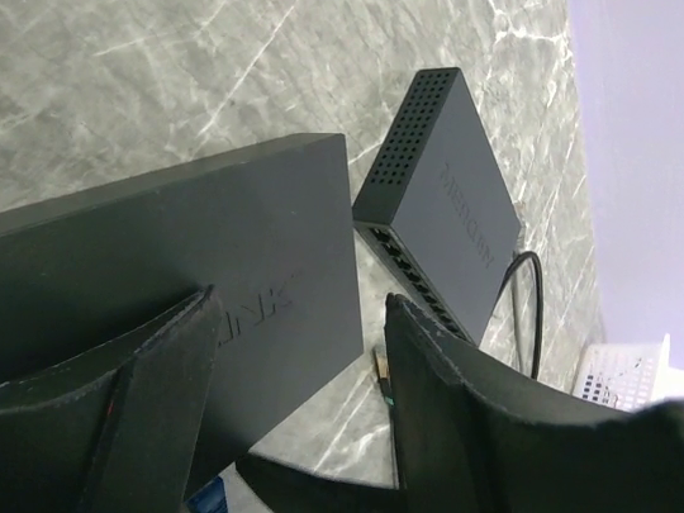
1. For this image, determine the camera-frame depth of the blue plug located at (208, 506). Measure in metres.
Roughly 0.176 metres.
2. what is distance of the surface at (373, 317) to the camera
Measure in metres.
About 0.277 metres.
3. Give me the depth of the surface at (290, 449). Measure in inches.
I'd estimate 9.3 inches.
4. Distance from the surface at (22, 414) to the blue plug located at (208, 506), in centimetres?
My estimate is 14.2 centimetres.
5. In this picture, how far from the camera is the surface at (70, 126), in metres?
Roughly 0.133 metres.
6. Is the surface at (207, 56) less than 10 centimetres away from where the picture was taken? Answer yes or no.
no
